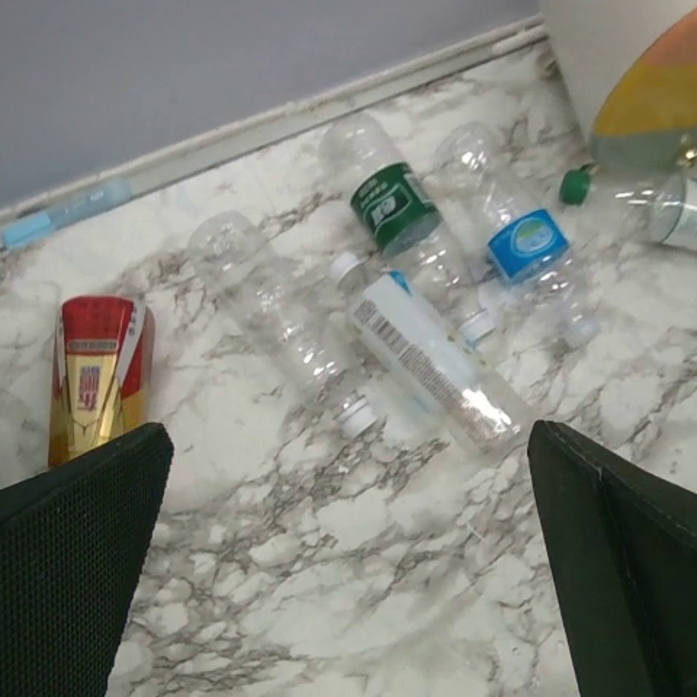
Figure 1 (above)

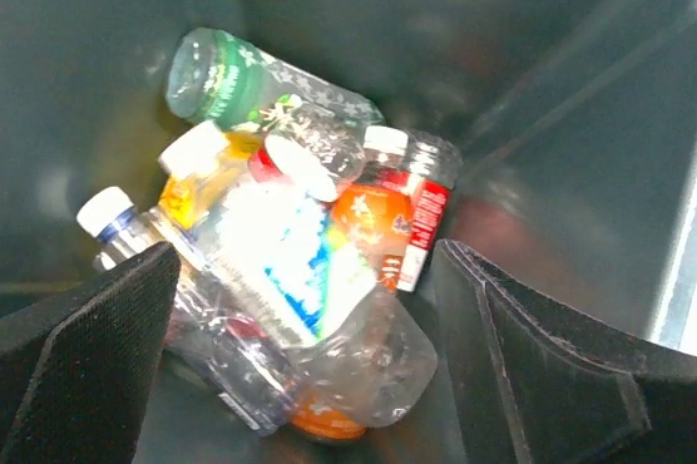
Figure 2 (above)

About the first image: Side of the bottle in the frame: left.
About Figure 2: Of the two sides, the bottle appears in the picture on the left.
